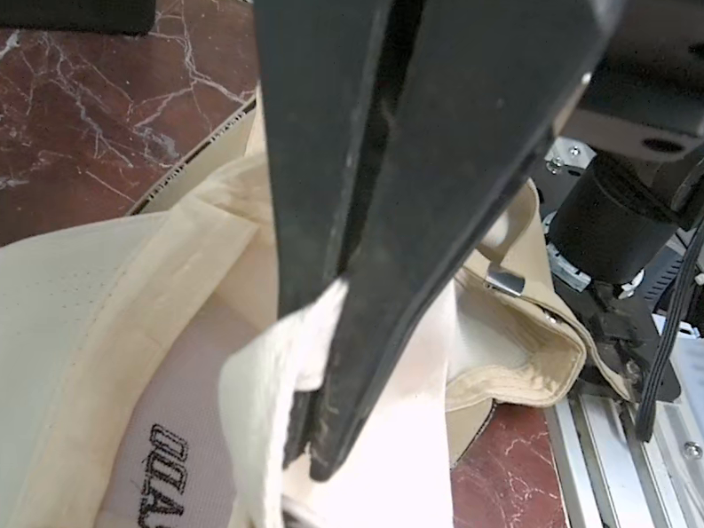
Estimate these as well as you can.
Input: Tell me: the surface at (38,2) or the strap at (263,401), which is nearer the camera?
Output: The strap at (263,401) sits closer.
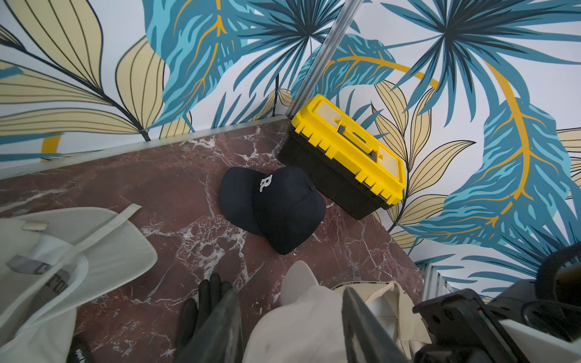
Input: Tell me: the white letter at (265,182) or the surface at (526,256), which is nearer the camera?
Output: The white letter at (265,182) sits closer.
